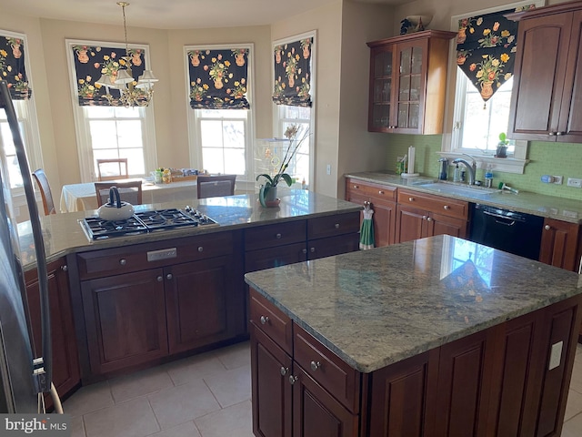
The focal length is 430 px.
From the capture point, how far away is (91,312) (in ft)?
7.93

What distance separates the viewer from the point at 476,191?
401 centimetres

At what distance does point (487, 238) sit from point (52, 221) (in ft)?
10.6

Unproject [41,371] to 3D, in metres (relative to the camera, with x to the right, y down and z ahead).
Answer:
(-0.63, 0.39, 1.10)

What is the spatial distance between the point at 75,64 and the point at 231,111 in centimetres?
206

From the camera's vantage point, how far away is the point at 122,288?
247 centimetres

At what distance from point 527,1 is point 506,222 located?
195cm

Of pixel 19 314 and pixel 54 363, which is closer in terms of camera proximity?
pixel 19 314

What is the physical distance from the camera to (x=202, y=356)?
9.46 feet

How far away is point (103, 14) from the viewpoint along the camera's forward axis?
5.07 meters

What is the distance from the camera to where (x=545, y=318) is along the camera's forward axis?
1.72m

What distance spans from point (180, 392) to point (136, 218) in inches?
42.9

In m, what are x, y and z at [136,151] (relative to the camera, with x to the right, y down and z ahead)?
(-2.16, -0.94, 6.07)

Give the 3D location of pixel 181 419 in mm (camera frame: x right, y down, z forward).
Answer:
(-582, 1066, 2303)

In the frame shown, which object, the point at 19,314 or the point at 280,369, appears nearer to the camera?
the point at 19,314

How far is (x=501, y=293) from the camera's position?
5.52 feet

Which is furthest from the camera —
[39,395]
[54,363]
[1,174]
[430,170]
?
[430,170]

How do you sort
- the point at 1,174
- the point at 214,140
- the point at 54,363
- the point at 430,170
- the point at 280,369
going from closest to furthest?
the point at 1,174, the point at 280,369, the point at 54,363, the point at 430,170, the point at 214,140

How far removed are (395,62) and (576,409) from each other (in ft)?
11.5

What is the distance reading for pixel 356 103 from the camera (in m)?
4.93

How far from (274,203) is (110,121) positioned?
12.3 feet

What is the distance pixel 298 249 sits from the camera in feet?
9.93
